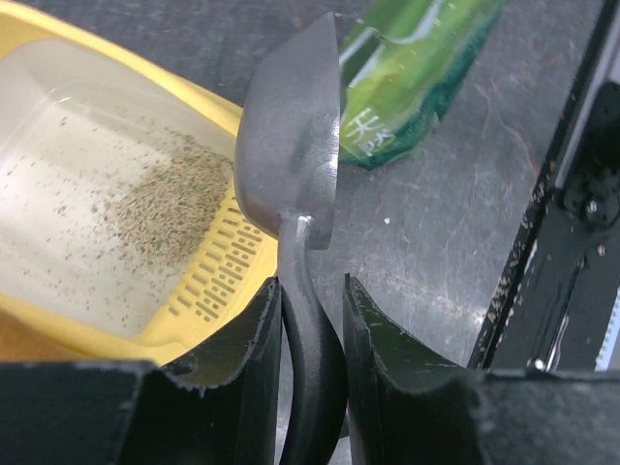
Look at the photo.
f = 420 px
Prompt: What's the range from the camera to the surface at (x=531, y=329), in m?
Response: 0.478

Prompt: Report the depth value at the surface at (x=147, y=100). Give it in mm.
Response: 500

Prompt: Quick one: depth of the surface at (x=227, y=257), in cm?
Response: 39.3

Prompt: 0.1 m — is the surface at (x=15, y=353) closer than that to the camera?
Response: No.

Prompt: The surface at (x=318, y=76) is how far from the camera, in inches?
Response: 6.2

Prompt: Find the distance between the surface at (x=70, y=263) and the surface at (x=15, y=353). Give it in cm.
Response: 27.0

